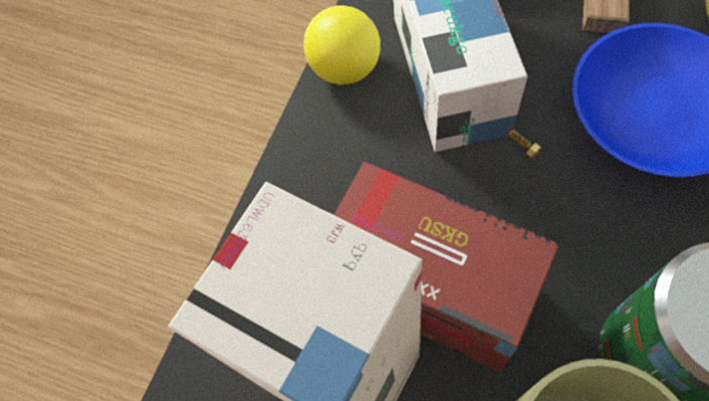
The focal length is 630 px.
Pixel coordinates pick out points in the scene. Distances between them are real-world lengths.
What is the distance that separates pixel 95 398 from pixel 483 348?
861 millimetres

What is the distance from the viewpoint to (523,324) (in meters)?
0.326

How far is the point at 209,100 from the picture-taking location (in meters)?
1.248

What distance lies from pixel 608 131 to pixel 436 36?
146 mm

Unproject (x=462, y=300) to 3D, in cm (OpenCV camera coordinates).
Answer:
(5.8, 5.4, 33.4)

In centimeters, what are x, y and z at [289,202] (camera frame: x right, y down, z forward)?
(-2.5, 0.1, 24.1)

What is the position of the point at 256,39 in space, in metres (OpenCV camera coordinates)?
(-0.201, -0.331, 1.300)

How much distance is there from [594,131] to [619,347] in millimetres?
158

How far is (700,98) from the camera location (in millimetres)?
453

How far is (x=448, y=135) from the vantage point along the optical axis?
44.1 centimetres

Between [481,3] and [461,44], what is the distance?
3.6 cm

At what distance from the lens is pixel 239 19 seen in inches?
52.18

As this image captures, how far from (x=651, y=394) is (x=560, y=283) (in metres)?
0.120

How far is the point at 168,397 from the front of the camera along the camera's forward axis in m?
0.404

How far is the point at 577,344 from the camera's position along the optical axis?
1.294 feet

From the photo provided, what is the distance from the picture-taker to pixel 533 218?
1.416 ft

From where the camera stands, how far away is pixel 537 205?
435mm
